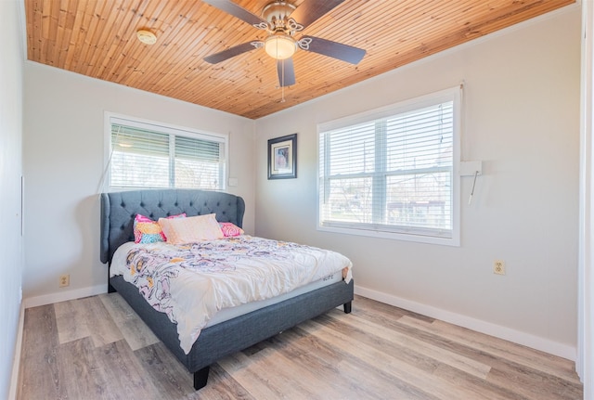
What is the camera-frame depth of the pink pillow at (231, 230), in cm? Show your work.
Edges: (221, 229), (243, 230)
True span across the view ≈ 30.4 cm
Span in pixels = √((243 - 221)² + (230 - 229)²) = 22 px
Focal length ≈ 280 px
Distance from the camera = focal length × true span / span in pixels = 280 × 30.4 / 22 = 386.9 cm
